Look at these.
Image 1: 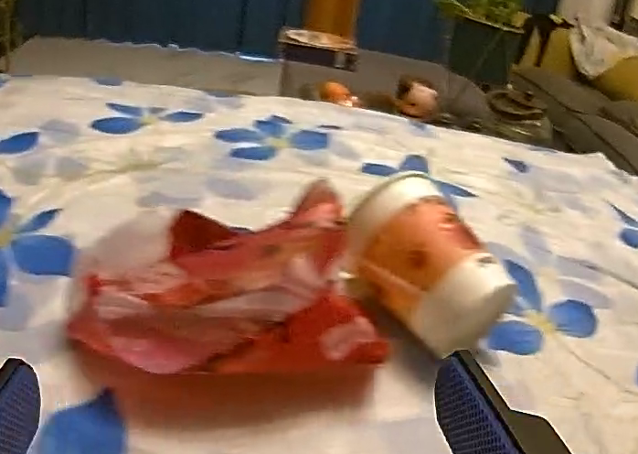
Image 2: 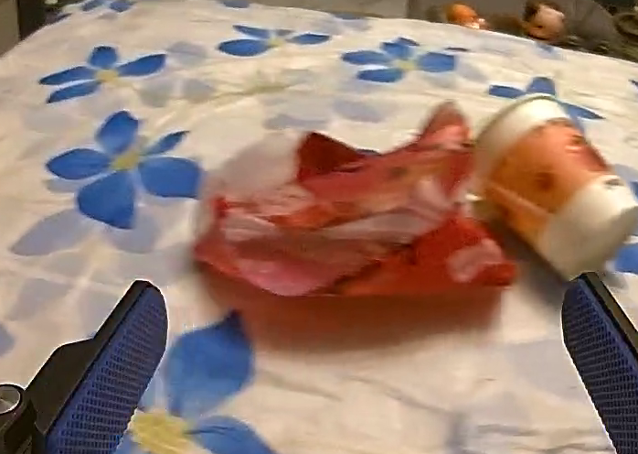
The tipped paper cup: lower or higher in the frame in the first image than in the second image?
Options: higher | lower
lower
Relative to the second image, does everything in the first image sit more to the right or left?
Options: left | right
left
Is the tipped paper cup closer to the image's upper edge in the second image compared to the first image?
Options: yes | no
yes
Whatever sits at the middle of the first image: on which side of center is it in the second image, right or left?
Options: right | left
right
